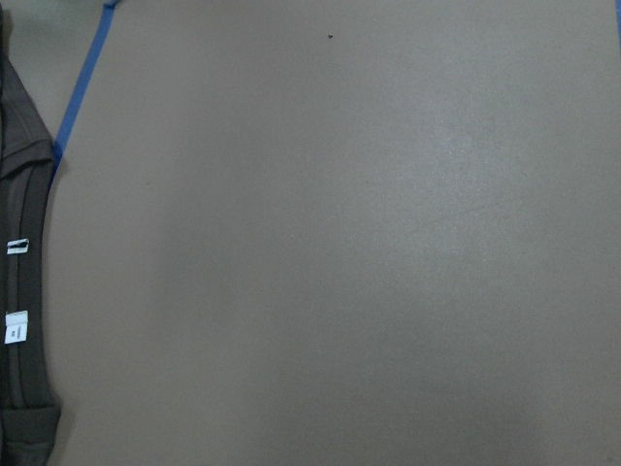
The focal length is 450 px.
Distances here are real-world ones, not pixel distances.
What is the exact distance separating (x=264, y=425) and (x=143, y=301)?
4.19 inches

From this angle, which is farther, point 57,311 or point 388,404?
point 57,311

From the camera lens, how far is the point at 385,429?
24.8 cm

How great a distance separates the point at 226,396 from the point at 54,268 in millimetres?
142

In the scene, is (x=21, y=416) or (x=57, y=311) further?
(x=57, y=311)

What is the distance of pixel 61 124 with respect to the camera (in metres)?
0.33

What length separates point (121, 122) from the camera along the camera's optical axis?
330mm

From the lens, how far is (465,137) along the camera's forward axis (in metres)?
0.31

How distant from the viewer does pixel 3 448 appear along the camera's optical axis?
0.835 ft

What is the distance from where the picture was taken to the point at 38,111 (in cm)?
33.9

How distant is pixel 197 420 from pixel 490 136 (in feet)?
0.85

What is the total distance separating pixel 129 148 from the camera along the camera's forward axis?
1.055 feet

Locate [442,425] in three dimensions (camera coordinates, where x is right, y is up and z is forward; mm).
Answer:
(72, -107, 246)

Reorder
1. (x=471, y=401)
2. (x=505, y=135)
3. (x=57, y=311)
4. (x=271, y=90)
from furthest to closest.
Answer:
(x=271, y=90), (x=505, y=135), (x=57, y=311), (x=471, y=401)

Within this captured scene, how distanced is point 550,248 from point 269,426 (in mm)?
199

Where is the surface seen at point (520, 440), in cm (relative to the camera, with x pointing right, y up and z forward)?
(11.3, -11.3, 24.1)

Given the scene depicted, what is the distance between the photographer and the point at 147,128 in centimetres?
32.7

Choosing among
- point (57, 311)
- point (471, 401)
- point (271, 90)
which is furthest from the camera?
point (271, 90)

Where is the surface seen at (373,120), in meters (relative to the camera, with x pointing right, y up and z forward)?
(0.043, 0.078, 0.316)

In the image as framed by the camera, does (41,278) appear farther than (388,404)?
Yes

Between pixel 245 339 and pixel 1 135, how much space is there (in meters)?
0.24

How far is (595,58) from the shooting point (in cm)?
32.2

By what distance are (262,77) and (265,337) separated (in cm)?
19.1
